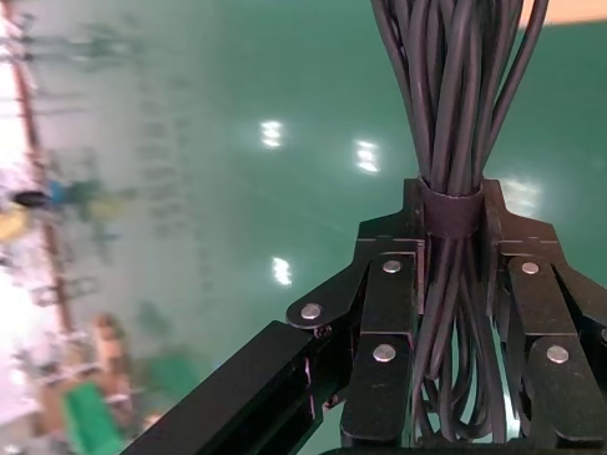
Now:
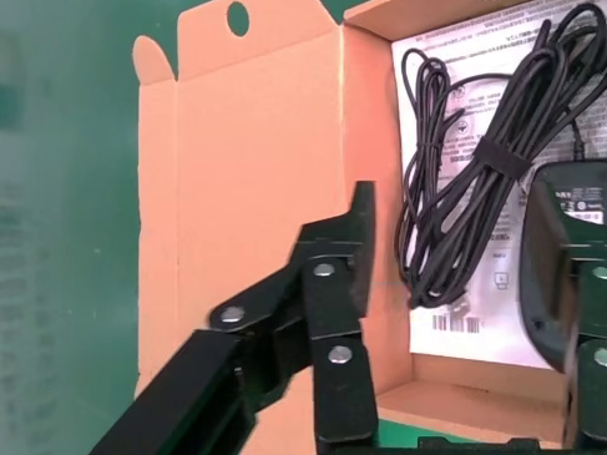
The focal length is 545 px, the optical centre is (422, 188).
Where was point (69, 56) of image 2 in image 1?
out of view
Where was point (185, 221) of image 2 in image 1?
out of view
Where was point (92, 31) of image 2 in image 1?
out of view
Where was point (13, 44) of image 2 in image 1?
out of view
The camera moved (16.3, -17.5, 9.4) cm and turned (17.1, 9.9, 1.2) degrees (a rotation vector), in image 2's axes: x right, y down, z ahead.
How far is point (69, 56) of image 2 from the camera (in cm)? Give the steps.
Match in image 1: out of view, so can't triangulate
Estimated depth ≈ 60.2 cm
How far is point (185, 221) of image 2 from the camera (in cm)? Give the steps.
Match in image 1: out of view, so can't triangulate
Estimated depth ≈ 45.6 cm
